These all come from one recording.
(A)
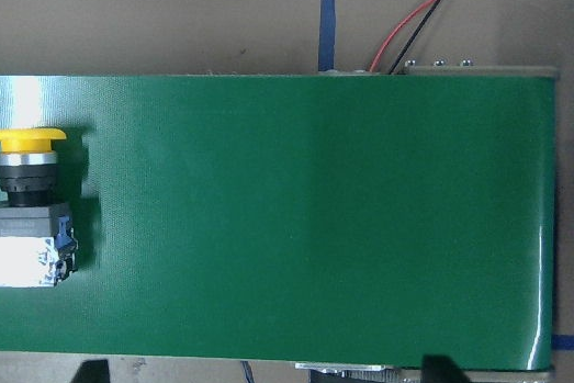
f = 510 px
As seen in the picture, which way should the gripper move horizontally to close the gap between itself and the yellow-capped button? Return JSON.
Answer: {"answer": "left"}
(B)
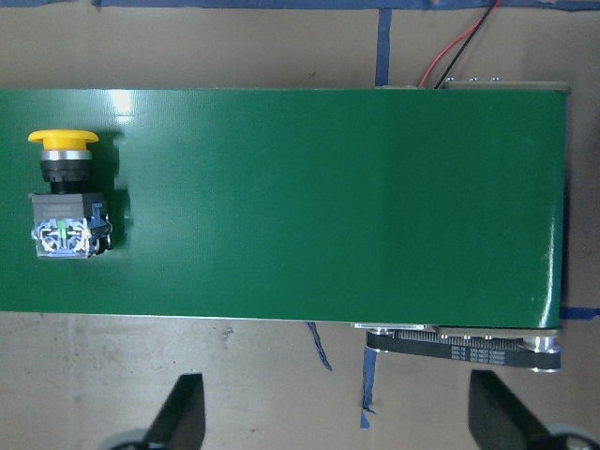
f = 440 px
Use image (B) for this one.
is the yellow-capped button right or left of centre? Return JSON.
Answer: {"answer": "left"}
